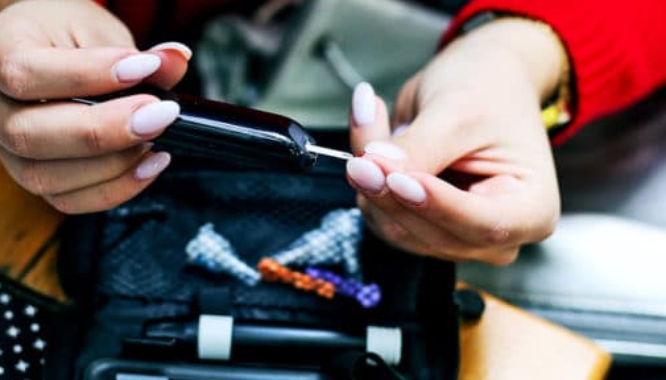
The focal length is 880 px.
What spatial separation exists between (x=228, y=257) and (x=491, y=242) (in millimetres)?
159

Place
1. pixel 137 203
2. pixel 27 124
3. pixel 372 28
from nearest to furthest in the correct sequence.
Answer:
pixel 27 124 < pixel 137 203 < pixel 372 28

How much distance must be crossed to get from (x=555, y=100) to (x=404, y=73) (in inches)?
6.3

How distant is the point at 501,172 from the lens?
550 millimetres

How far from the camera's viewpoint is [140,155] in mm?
491

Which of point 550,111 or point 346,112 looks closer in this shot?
point 550,111

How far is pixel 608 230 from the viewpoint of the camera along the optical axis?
0.72 m

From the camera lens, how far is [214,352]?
504 millimetres

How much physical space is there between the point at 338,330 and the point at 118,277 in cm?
14

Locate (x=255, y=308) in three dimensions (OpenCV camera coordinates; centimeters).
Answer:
(-5, 7, 53)

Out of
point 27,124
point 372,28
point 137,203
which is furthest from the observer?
point 372,28

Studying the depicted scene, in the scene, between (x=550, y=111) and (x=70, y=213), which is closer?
(x=70, y=213)

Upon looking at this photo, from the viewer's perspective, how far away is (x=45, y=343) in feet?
1.69

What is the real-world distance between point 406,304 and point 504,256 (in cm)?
8

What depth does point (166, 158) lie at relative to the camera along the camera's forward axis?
501 mm

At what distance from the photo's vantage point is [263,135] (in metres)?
0.46

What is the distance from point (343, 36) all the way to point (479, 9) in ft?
0.46

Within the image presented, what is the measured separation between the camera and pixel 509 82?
22.5 inches

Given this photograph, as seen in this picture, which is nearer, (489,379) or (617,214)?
(489,379)

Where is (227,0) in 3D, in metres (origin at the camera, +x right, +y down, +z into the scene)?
(-0.09, -0.17, 0.77)

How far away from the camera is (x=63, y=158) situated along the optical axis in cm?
49

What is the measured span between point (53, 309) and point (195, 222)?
102 mm

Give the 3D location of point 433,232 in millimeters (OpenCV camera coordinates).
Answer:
(59, 25, 525)
